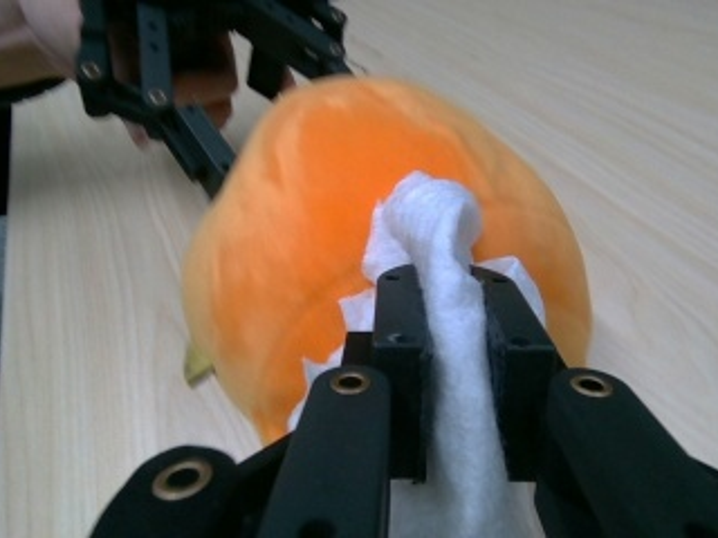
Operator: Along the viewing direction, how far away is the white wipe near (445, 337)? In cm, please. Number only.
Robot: 8.6
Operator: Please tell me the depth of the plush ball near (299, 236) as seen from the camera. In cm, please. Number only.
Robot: 11.8
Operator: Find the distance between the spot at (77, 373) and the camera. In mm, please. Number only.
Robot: 214
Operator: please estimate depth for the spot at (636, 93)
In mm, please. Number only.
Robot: 311
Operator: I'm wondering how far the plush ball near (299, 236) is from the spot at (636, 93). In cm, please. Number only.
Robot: 29.7
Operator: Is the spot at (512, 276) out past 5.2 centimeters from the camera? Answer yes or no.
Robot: Yes.
